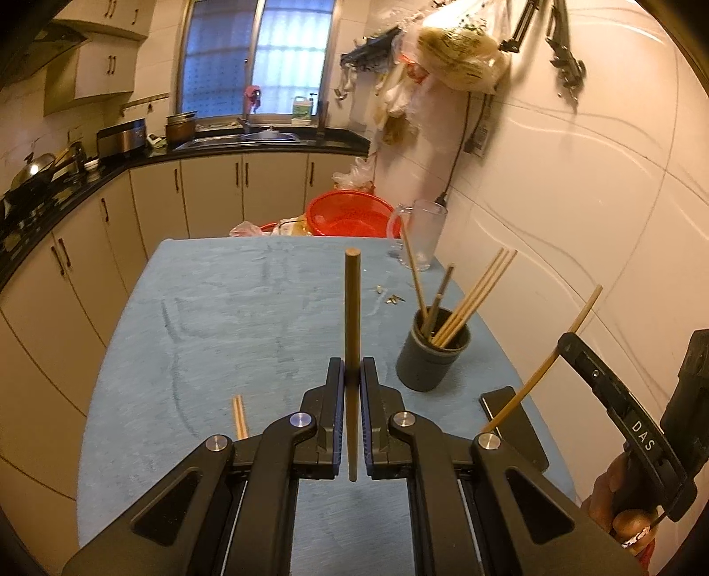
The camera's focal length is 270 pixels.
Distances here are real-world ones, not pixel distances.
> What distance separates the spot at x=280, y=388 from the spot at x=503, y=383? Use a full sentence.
The straight-line distance between the spot at x=280, y=388 and the spot at x=503, y=383 is 36.1 centimeters.
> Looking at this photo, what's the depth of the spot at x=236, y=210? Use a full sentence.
In camera coordinates, the spot at x=236, y=210 has a depth of 144.0 centimeters.
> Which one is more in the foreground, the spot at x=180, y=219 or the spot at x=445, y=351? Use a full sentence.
Comparing the spot at x=180, y=219 and the spot at x=445, y=351, the smaller distance from the camera belongs to the spot at x=445, y=351.
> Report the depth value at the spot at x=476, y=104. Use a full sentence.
The spot at x=476, y=104 lies at roughly 55.7 centimeters from the camera.
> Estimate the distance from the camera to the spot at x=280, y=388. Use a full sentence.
The z-distance from the camera to the spot at x=280, y=388 is 34.0 centimeters.
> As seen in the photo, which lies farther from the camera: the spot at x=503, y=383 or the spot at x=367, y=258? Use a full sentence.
Between the spot at x=367, y=258 and the spot at x=503, y=383, the one that lies farther from the camera is the spot at x=367, y=258.
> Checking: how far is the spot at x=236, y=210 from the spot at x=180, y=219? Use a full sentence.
distance from the spot at x=236, y=210 to the spot at x=180, y=219 is roughly 36.8 centimeters
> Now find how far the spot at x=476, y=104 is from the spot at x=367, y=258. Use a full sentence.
The spot at x=367, y=258 and the spot at x=476, y=104 sit about 54.2 centimeters from each other.
